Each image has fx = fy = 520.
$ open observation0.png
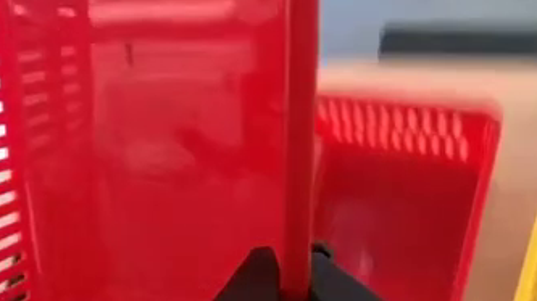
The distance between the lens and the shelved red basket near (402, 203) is 30 cm.
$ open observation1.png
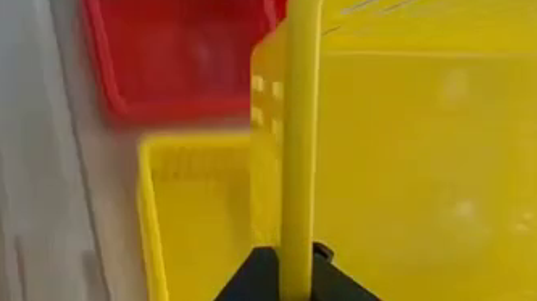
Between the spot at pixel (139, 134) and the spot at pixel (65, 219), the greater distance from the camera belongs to the spot at pixel (65, 219).
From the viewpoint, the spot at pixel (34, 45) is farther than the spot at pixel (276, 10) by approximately 7 cm.
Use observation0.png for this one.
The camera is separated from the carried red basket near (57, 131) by 18 cm.
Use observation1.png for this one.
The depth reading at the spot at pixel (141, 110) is 25 cm.
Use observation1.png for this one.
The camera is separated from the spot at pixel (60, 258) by 40 cm.
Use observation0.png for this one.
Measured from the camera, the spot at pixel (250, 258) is 10 cm away.
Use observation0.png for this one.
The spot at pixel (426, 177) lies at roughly 29 cm from the camera.
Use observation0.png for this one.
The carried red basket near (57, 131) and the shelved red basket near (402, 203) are 19 cm apart.
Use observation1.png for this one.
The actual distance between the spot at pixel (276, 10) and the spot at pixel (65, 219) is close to 24 cm.
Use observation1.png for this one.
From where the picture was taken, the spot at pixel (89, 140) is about 30 cm away.
